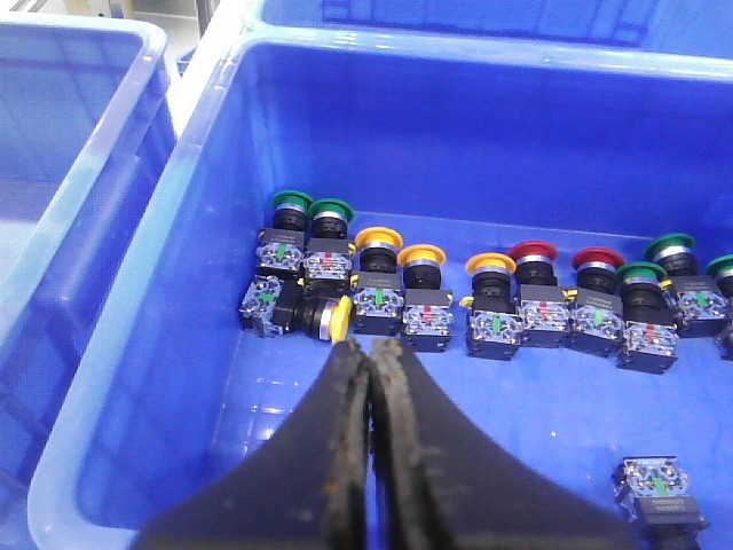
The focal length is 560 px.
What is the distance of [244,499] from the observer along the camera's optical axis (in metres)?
0.06

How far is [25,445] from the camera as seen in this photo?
0.860 ft

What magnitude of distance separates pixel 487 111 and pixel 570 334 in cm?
17.1

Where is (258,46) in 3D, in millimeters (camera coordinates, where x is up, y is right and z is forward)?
(135, -73, 376)

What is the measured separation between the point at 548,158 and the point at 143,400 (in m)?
0.33

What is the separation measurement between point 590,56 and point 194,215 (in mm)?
279

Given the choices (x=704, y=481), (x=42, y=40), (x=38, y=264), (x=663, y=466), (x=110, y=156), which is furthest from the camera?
(x=42, y=40)

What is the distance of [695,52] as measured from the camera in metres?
0.57

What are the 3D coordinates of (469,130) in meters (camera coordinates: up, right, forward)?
(0.088, 0.075, 0.415)

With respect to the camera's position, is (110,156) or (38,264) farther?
(110,156)

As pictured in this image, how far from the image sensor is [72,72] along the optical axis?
406mm

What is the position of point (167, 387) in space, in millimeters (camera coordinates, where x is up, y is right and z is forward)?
(-69, -100, 283)

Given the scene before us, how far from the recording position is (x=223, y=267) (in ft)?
1.18

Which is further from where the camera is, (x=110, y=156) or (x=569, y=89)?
(x=569, y=89)

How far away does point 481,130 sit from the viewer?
0.41 meters

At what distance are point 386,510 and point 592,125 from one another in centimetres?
37.8

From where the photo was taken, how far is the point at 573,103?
0.39m

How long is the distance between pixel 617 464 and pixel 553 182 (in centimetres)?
20.9

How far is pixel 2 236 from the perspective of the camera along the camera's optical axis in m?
0.45

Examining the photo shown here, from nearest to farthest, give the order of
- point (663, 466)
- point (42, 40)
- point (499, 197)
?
point (663, 466) → point (42, 40) → point (499, 197)

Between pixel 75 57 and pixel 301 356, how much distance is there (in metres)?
0.26

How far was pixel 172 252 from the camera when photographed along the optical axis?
0.906 feet

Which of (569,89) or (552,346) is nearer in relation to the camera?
(569,89)
